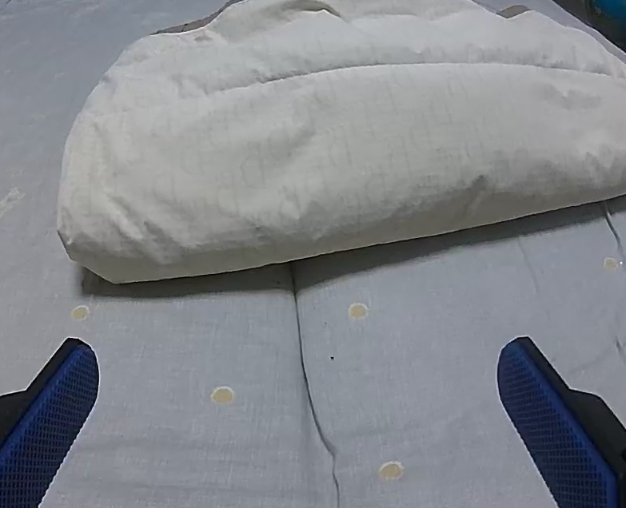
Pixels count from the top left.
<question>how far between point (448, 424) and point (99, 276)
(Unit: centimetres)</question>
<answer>23.8 cm</answer>
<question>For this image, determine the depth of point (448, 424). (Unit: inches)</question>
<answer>9.6 in</answer>
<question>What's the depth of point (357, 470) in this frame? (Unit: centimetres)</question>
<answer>22.6 cm</answer>
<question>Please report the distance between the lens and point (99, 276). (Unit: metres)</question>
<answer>0.314 m</answer>
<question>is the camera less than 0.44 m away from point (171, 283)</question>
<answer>yes</answer>
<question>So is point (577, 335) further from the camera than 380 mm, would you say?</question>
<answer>no</answer>
